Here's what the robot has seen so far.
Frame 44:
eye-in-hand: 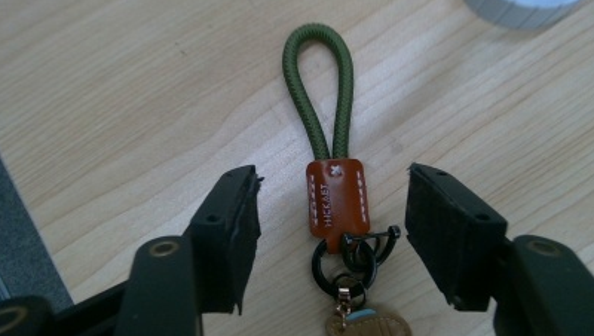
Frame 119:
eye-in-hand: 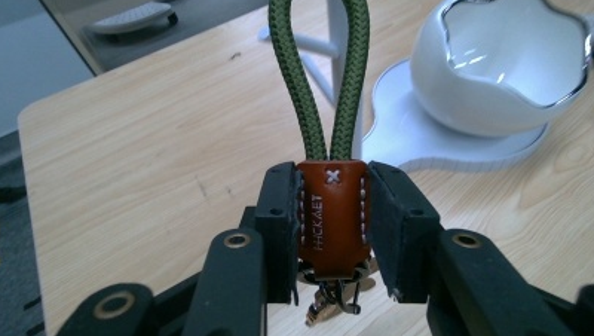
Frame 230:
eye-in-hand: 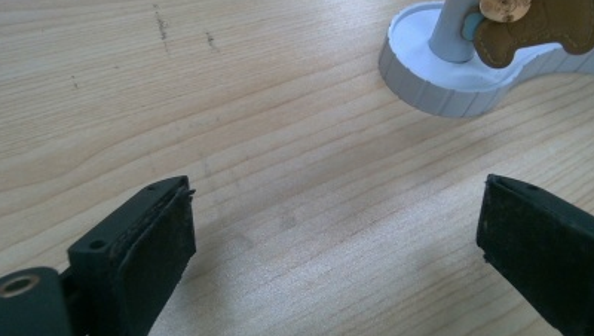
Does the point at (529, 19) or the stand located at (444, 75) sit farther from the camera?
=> stand located at (444, 75)
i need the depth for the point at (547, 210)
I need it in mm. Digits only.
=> 68
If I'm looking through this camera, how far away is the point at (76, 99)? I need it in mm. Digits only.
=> 139
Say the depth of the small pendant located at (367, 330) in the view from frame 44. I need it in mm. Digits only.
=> 131
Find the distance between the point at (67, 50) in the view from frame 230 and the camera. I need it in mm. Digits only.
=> 154
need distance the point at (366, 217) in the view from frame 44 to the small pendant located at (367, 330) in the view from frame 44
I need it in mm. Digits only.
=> 46
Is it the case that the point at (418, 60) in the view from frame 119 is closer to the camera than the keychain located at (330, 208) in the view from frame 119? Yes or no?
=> no
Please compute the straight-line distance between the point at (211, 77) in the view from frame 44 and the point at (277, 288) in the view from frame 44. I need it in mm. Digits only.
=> 103
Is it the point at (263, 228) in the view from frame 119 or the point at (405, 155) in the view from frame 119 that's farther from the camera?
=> point at (405, 155) in the view from frame 119
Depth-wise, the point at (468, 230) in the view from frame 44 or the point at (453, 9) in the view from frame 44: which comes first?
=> point at (468, 230) in the view from frame 44
